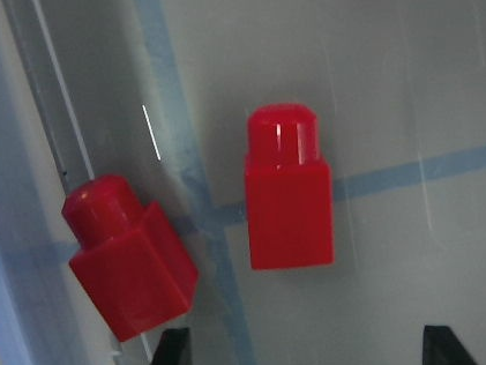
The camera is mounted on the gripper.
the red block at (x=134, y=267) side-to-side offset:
left: 60 millimeters
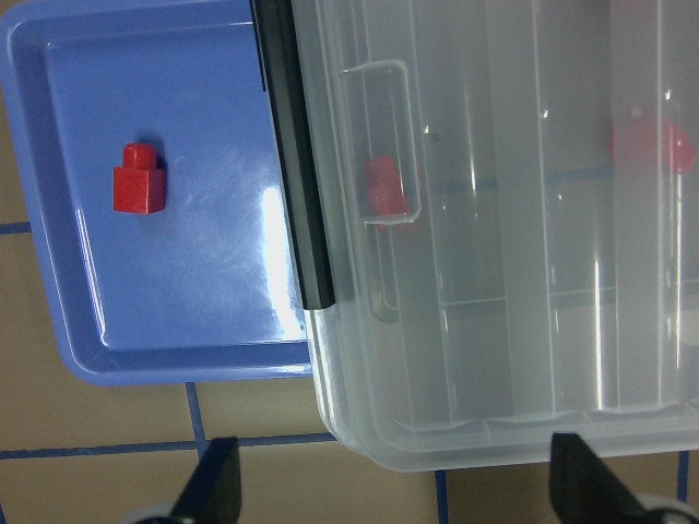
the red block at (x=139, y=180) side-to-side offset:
left: 193 millimeters
